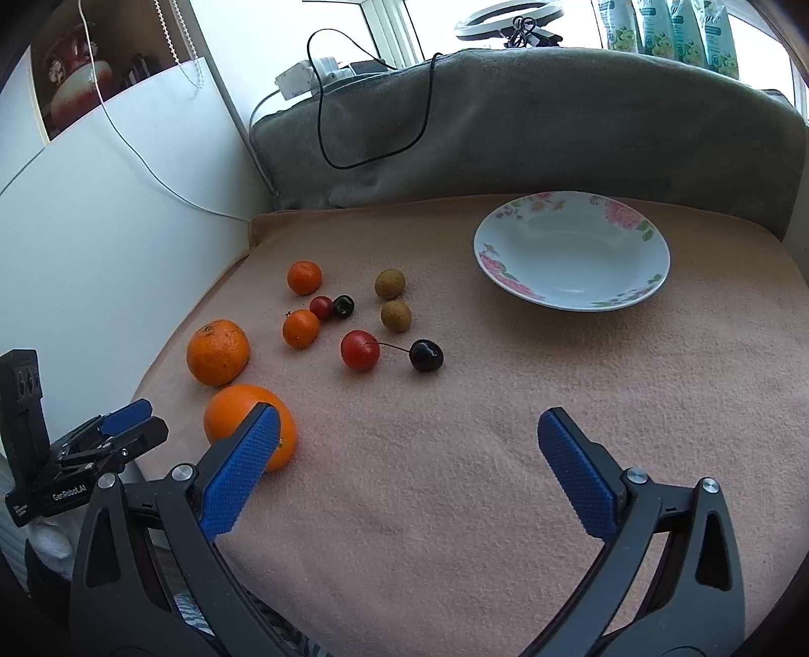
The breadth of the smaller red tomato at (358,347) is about 0.031 m.
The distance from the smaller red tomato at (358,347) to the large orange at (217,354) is 0.149 m.
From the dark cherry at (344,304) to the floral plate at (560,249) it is 0.213 m.
